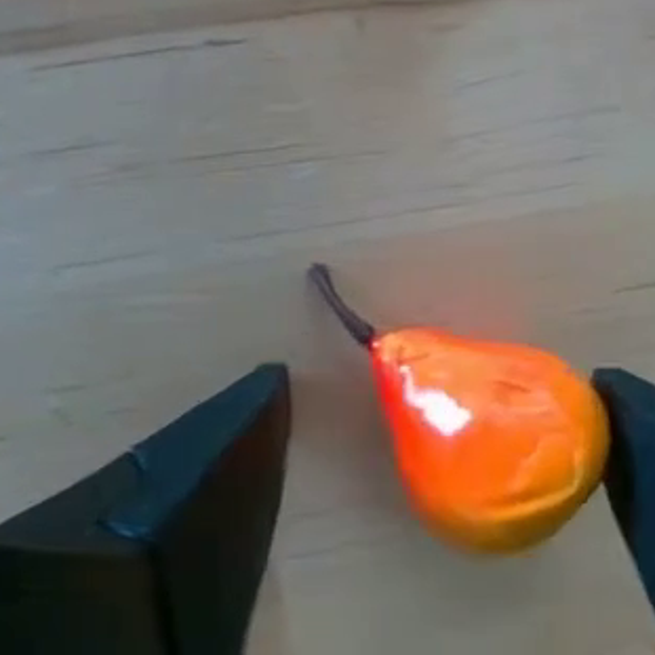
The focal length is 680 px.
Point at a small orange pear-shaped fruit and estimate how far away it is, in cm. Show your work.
Pixel: (495, 443)
Edge pixels: (408, 497), (470, 338)
Size in pixels = sqrt((470 - 408)^2 + (497 - 338)^2) = 171 px
True size: about 2.4 cm
Distance from the camera = focal length * true size / size in pixels = 680 * 2.4 / 171 = 9.5 cm
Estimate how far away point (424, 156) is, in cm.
10.7
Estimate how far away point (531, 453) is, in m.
0.088
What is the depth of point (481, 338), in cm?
11.5
